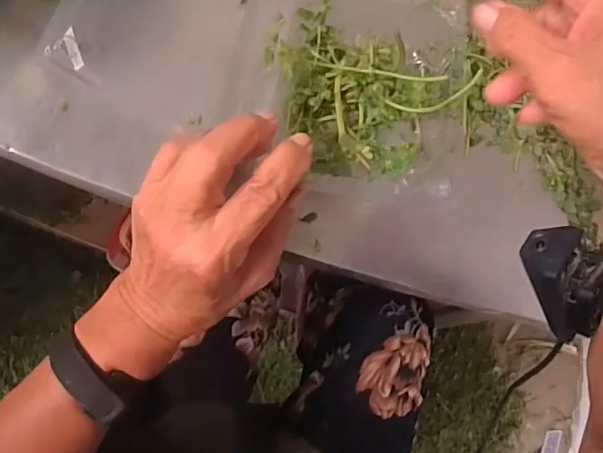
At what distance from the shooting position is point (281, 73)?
294 mm

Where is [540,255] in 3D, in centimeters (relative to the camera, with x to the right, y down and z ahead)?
(12.1, 1.9, 26.6)

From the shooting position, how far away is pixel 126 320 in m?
0.30

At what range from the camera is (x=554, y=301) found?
0.27 m

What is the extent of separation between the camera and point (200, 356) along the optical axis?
1.472 feet

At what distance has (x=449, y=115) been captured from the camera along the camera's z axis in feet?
1.21

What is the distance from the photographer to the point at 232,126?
255mm

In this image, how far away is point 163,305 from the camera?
11.52 inches

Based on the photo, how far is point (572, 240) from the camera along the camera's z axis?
26.2 cm

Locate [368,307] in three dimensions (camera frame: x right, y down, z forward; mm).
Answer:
(62, 76, 517)

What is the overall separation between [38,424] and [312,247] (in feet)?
0.62

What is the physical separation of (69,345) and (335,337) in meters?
0.29

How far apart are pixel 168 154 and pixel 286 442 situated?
0.29m

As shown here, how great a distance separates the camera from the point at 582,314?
0.25m

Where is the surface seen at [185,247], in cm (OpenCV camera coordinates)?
(-5.4, 1.0, 25.9)
